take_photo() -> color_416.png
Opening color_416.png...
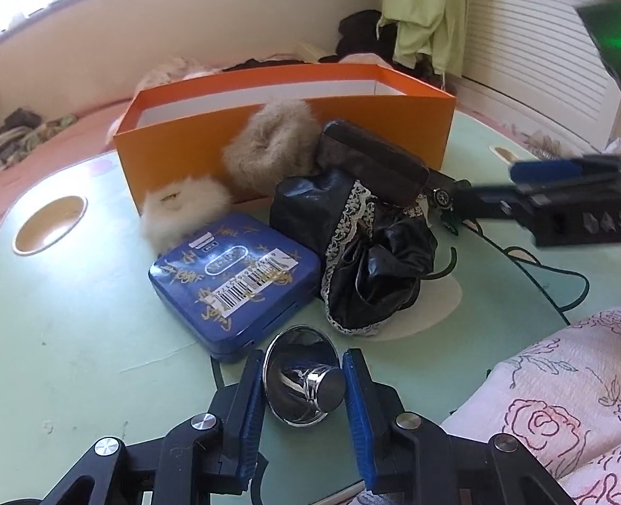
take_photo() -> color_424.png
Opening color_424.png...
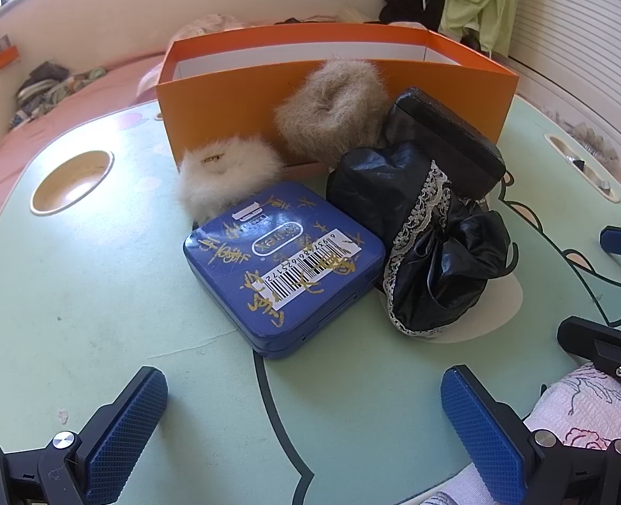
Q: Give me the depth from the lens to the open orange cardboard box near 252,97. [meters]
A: 0.149
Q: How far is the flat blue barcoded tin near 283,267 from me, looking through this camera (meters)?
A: 0.117
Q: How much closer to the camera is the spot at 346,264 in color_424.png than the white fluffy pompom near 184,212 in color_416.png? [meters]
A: 0.046
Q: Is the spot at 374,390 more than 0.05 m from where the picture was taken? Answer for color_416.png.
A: yes
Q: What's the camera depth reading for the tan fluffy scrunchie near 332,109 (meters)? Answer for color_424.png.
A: 0.131
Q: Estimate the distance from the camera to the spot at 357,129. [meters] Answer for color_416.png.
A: 0.155
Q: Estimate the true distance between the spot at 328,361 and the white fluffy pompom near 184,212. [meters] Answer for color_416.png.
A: 0.109
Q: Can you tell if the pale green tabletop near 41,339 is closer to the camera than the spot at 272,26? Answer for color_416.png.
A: yes
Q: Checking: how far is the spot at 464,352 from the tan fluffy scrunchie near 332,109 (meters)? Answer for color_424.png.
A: 0.115
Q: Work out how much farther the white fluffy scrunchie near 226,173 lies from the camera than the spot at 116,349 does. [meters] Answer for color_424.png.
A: 0.033
